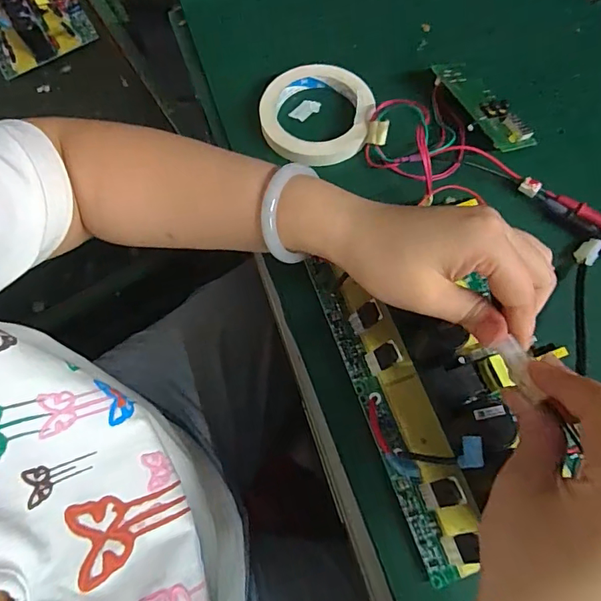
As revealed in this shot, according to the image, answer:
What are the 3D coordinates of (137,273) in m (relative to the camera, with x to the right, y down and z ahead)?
(-0.232, -0.041, 0.658)

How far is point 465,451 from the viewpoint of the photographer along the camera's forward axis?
27.7cm

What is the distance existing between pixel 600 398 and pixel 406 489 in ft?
0.520

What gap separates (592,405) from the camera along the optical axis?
0.641 ft

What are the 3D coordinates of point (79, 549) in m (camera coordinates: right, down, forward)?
(-0.115, 0.128, 0.253)

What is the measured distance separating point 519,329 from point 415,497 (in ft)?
0.456

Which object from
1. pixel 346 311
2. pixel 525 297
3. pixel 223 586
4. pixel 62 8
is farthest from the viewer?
pixel 62 8

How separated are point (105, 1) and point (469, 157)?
0.598 m

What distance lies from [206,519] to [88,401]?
157mm

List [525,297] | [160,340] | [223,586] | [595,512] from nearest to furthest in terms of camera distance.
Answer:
[595,512], [525,297], [223,586], [160,340]

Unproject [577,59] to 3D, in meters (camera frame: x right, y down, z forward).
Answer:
(0.269, -0.236, 0.436)

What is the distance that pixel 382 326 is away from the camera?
1.141ft

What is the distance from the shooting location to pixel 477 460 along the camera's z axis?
0.894 feet

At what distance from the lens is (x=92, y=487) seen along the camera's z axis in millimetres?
267

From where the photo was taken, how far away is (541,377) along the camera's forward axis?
219 mm

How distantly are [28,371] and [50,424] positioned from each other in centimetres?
3.2

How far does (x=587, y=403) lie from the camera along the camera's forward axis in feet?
0.648

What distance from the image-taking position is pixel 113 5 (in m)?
0.655

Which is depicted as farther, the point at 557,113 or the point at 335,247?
the point at 557,113

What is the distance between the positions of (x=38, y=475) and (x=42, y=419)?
28 mm

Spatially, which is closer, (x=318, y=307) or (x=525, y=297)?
(x=525, y=297)

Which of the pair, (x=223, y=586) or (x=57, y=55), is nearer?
(x=223, y=586)

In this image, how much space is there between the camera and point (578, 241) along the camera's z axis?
36.9cm
